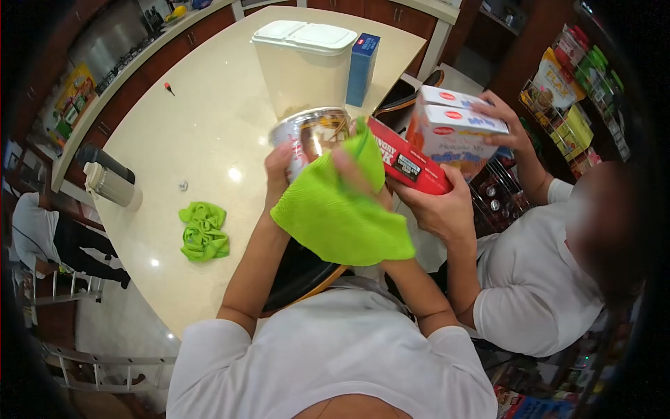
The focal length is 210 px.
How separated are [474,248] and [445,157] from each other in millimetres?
171

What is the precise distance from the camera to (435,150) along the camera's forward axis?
0.326 m

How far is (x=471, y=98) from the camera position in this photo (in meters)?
0.273

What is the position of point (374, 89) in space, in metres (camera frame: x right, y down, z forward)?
(0.144, -0.371, 0.598)

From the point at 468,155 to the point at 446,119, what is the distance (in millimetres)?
108

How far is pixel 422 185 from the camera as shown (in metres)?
0.266

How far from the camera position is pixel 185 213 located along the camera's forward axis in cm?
43.9

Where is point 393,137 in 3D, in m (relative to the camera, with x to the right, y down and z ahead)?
(0.078, -0.084, 0.243)

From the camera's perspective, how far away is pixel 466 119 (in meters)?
0.264

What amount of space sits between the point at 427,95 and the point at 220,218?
19.49 inches

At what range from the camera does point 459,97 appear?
0.906 feet

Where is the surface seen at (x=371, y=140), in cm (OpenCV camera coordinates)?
(4.2, -6.5, 20.3)

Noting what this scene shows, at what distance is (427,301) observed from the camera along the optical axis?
29.9 centimetres

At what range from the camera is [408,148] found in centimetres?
24.9

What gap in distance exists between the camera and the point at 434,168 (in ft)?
0.863
